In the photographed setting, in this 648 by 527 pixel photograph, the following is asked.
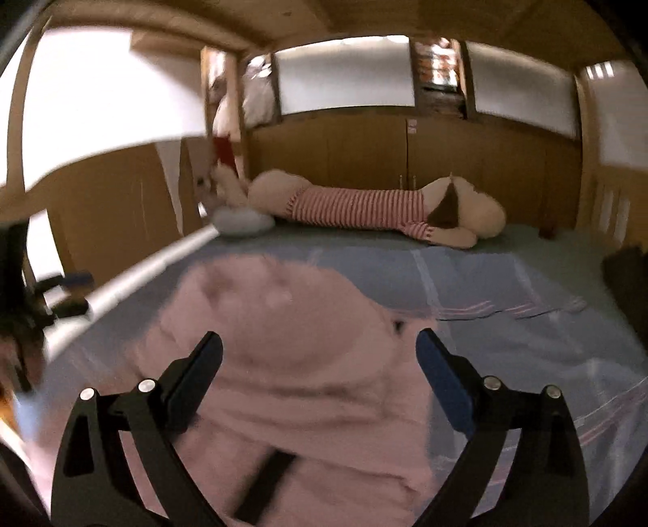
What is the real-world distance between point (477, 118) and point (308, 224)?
3.159ft

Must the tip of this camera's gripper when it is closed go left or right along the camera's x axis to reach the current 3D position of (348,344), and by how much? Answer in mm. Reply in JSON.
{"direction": "right", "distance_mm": 28}

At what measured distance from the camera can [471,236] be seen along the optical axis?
731 mm

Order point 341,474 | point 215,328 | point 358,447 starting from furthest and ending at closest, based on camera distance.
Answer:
1. point 215,328
2. point 358,447
3. point 341,474

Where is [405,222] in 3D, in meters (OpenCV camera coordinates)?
(0.288, -0.142, 0.831)

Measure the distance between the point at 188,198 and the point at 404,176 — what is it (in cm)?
95.6

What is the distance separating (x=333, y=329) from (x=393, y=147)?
101.3 cm

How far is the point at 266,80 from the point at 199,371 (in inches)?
56.91

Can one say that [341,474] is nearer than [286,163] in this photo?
Yes

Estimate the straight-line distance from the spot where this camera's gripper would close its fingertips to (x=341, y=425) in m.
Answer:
0.171

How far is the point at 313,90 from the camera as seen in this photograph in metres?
1.060

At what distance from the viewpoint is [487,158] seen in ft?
2.964

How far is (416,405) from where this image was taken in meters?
0.248

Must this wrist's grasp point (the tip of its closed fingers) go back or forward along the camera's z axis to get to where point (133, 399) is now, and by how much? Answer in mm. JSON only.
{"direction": "back", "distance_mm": 75}

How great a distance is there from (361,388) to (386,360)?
0.155 feet

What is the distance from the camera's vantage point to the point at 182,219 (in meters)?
0.867

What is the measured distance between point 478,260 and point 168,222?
41.93 inches

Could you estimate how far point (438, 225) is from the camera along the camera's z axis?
0.766 metres

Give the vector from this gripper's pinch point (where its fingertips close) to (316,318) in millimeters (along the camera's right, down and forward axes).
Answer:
(-9, 29, 161)

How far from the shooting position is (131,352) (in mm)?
318

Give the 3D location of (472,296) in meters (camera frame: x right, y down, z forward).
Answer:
(0.335, 0.074, 0.484)

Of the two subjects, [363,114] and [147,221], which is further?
[363,114]

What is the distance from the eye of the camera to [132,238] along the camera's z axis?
0.660 metres

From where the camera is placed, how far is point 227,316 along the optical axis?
0.974 ft

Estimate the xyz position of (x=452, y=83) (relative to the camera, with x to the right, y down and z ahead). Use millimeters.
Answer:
(714, -992, 968)

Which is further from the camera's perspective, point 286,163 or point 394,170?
point 286,163

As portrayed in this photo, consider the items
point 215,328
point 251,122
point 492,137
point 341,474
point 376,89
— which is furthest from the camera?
point 251,122
